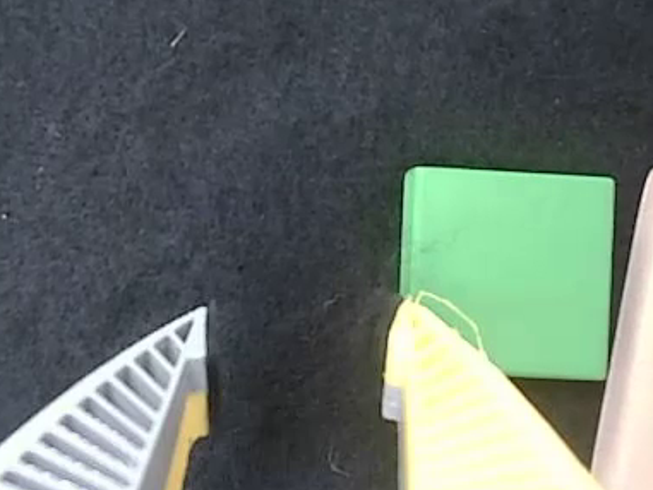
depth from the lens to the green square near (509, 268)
About 13.5 centimeters.

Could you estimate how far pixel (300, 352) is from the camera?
About 13.8 centimeters from the camera.

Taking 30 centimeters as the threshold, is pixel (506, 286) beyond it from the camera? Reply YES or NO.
NO.

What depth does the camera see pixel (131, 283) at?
It's 13.5 centimeters away.

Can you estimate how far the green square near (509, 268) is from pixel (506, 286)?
That's roughly 0.3 centimeters.

